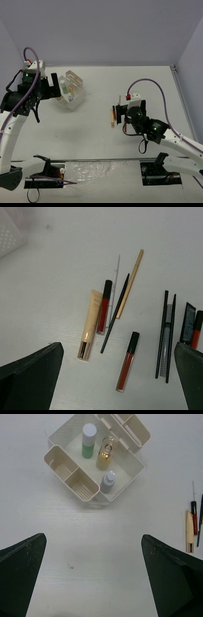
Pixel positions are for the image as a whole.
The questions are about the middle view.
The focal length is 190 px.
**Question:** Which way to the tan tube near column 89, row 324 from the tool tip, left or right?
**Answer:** Left.

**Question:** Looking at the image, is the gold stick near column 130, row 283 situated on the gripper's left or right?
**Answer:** Right.

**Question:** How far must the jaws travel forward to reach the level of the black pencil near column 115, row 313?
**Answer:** 15 centimetres.

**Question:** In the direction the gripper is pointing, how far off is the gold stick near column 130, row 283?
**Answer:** 21 centimetres.

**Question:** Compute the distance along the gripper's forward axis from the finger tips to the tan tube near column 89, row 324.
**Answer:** 13 centimetres.

